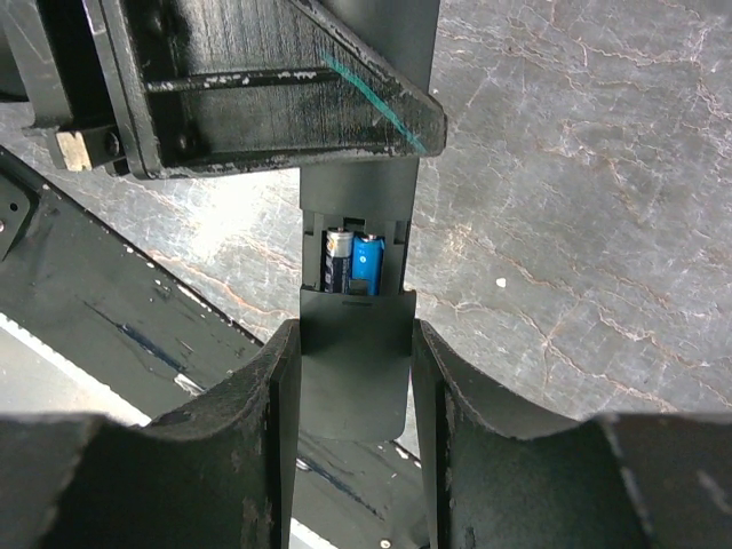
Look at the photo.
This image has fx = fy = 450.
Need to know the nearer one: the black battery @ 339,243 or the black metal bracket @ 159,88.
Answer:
The black metal bracket is closer.
